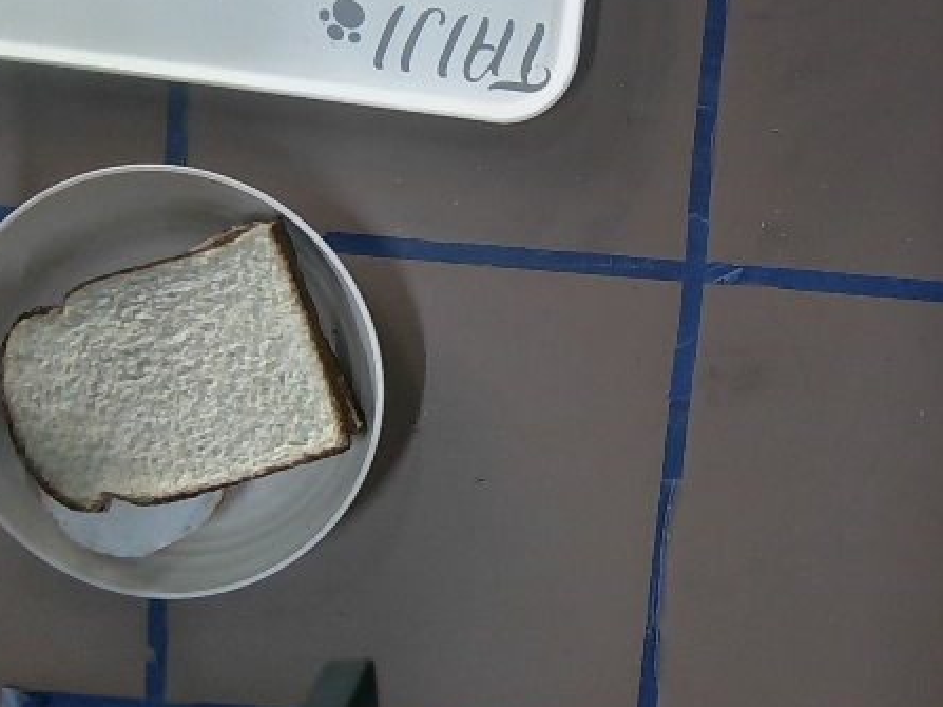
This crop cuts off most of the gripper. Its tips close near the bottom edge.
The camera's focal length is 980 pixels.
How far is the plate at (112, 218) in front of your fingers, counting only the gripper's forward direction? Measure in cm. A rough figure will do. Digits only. 29
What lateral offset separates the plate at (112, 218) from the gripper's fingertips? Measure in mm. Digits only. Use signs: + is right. -233
